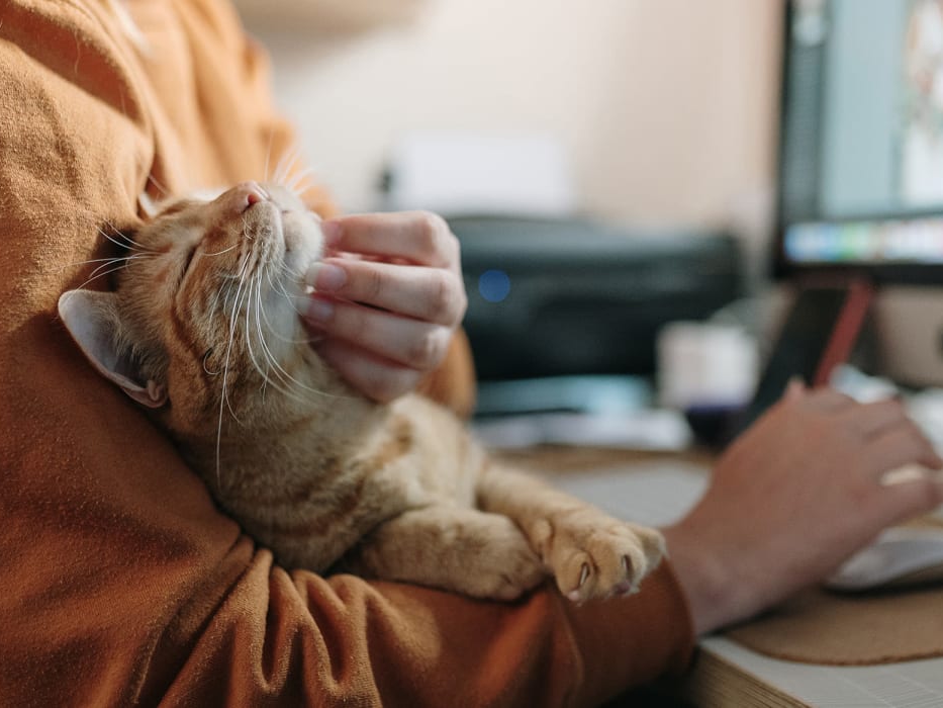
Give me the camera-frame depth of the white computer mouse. about 586 millimetres
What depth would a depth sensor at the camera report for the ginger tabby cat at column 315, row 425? about 576 millimetres
